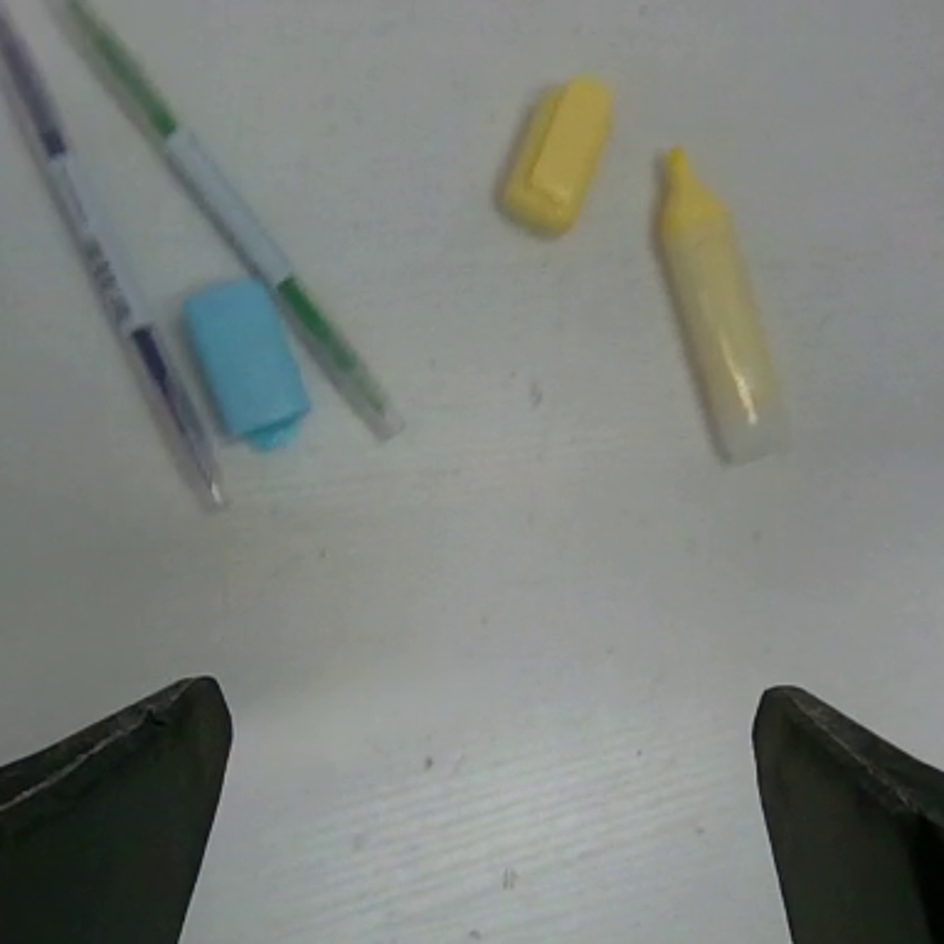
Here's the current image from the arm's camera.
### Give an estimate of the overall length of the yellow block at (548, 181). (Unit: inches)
1.8 inches.

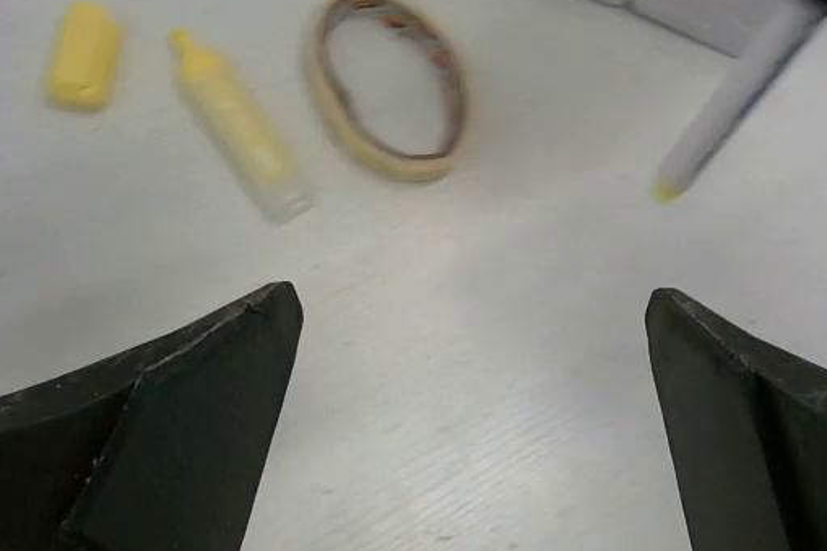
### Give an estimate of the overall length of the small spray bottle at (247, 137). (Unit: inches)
4.1 inches.

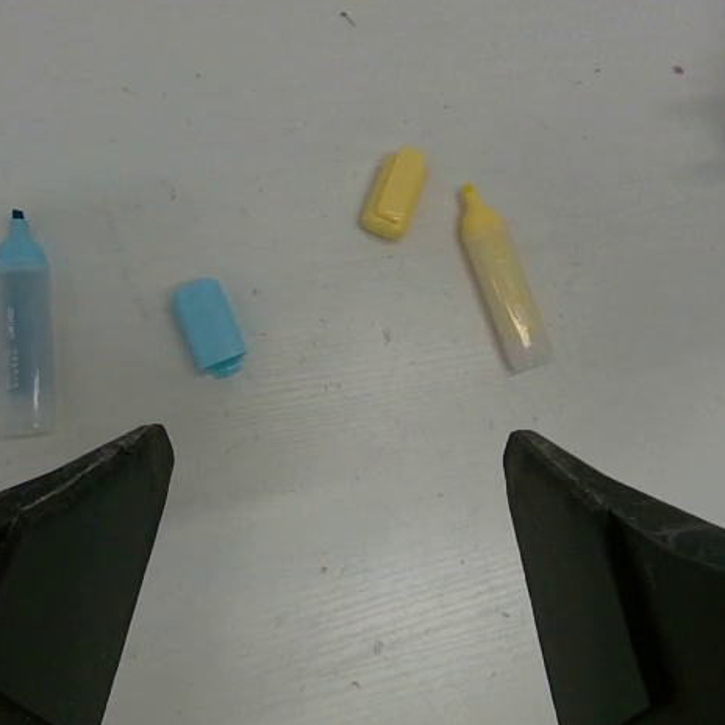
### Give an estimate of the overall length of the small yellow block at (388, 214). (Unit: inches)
1.9 inches.

